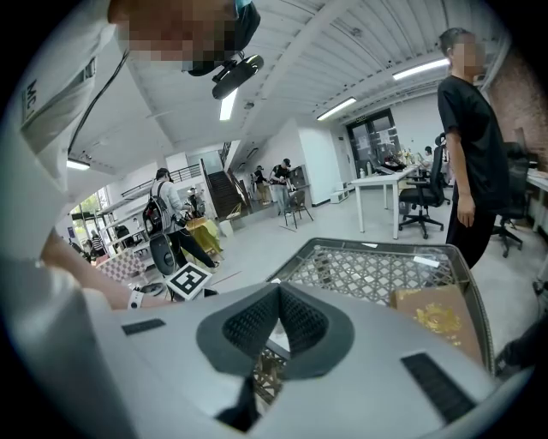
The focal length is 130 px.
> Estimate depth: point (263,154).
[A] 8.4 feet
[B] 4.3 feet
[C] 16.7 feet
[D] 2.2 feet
C
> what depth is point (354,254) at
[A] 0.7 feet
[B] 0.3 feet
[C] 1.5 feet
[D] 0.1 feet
C
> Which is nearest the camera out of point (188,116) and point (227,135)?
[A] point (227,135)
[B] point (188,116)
B
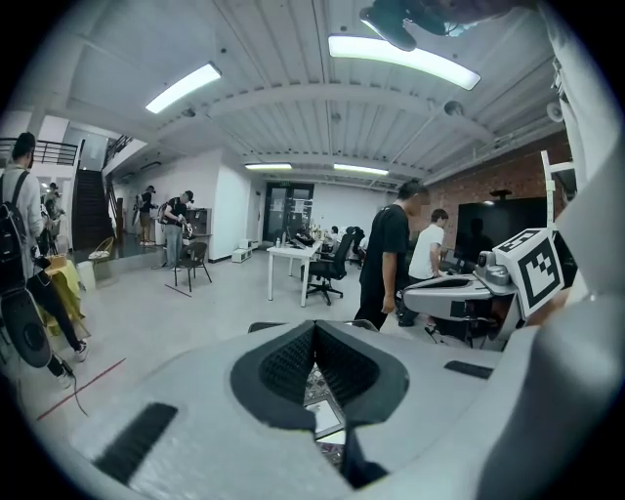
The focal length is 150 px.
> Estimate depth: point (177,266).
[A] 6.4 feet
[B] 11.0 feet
A
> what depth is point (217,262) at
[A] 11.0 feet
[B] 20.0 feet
A
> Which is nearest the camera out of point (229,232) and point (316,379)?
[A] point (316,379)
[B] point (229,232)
A
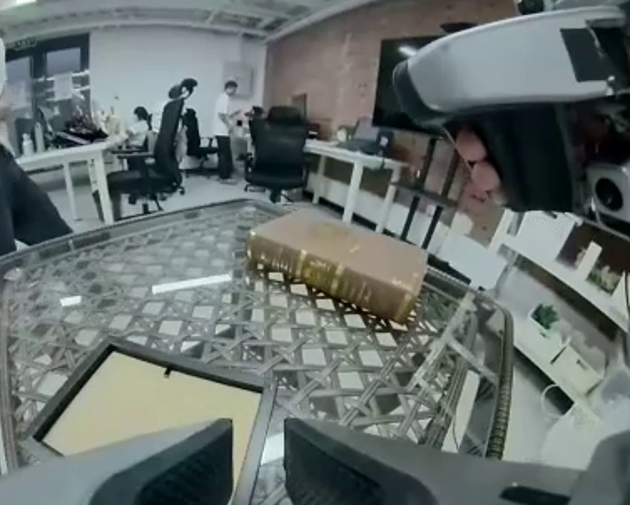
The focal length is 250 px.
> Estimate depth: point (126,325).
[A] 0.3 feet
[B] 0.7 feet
B
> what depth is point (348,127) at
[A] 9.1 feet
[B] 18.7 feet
A
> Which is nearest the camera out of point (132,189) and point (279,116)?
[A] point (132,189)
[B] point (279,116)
A
